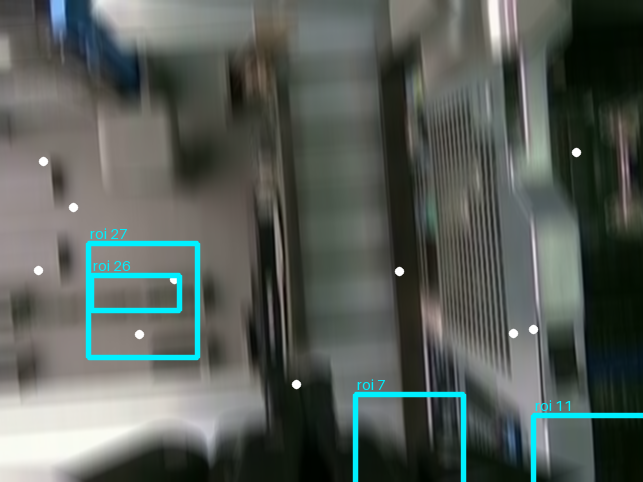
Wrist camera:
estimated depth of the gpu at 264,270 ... 291 mm.
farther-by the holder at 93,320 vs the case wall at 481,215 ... 99 mm.
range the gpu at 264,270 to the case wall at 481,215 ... 104 mm.
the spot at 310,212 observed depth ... 373 mm.
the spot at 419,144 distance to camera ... 338 mm.
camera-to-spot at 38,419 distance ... 366 mm.
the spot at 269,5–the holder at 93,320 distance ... 222 mm.
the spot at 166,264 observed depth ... 359 mm.
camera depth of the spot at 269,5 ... 362 mm.
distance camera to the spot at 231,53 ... 355 mm.
